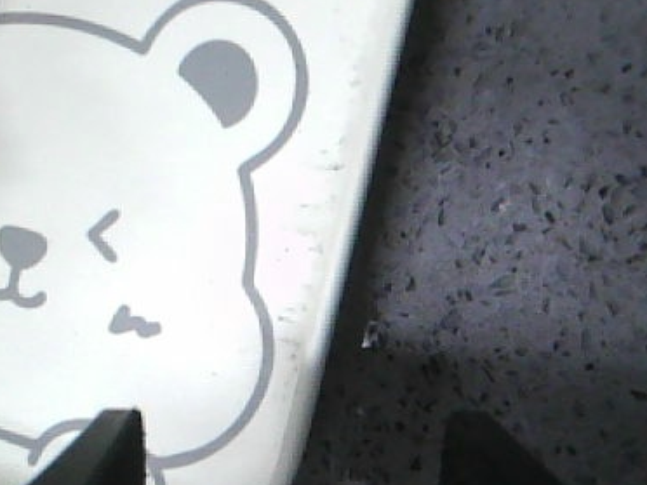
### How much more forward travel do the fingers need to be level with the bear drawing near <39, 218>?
6.6 cm.

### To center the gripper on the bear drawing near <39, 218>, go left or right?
Left.

